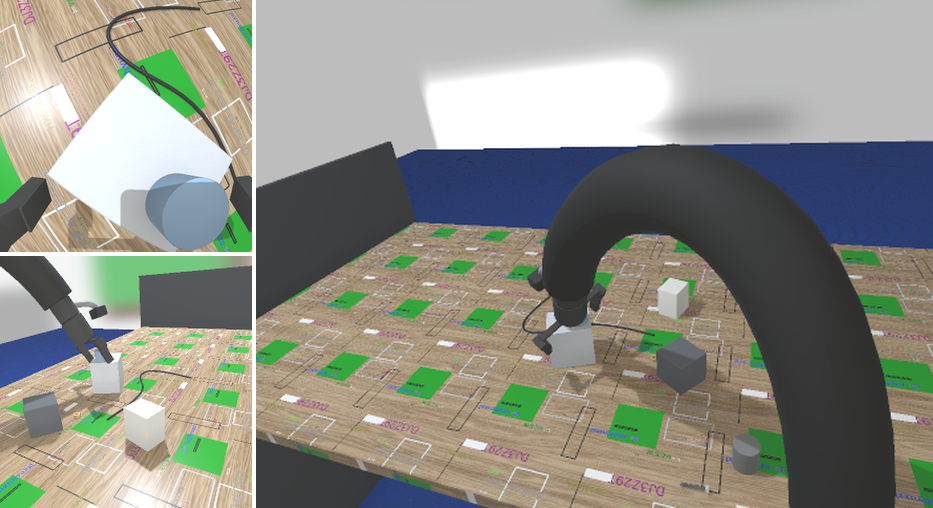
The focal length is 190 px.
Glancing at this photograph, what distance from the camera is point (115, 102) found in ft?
0.324

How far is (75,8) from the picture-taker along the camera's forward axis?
0.638 ft

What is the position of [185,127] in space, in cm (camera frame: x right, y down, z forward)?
(3.3, 0.1, 10.3)

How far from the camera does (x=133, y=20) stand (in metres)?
0.203

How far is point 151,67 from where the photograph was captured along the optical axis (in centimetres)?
19.7

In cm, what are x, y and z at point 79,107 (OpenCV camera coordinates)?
(-4.4, -1.7, 17.9)

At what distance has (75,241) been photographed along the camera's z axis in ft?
0.518

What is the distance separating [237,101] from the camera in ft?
0.686

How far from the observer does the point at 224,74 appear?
0.212 m

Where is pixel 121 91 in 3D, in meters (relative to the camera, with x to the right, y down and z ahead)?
(-0.003, -0.018, 0.100)

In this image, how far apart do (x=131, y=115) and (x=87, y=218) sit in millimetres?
119

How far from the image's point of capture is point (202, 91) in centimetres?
20.2

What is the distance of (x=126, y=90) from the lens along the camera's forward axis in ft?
0.330
